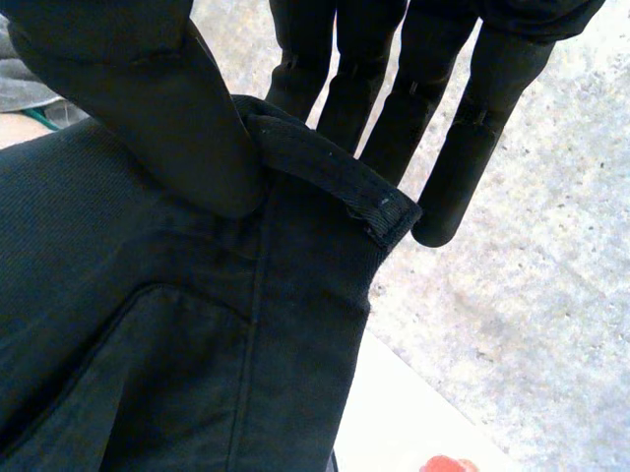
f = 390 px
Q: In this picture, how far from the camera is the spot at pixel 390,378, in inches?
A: About 25.1 inches.
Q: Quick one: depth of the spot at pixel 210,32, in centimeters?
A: Roughly 79.8 centimeters.
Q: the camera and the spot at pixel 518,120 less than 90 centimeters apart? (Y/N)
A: Y
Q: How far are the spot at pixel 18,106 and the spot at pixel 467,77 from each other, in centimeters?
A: Best guess: 64.4 centimeters.
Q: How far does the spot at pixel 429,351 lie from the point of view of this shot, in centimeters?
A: It's roughly 68.3 centimeters from the lens.
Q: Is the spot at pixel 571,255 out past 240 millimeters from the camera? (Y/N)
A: Y
